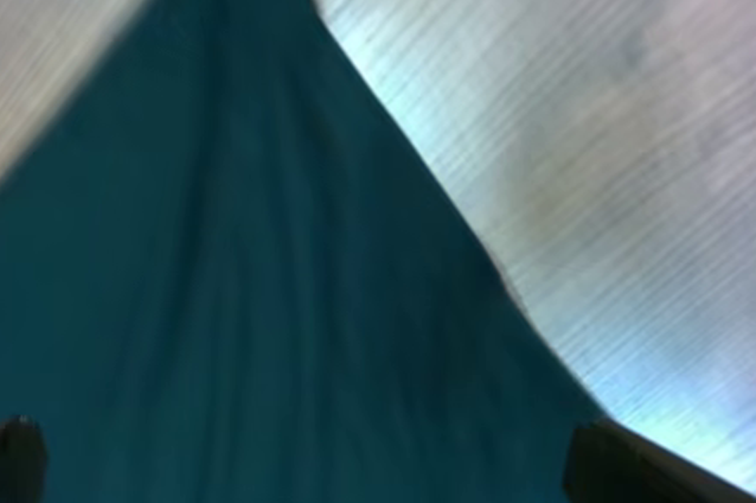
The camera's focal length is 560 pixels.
Along the camera's viewing axis, the black fabric seen at (x=211, y=294) is thirty-two centimetres out.
With respect to the gripper tips, the lateral displacement of the black fabric seen at (x=211, y=294) is five centimetres left.
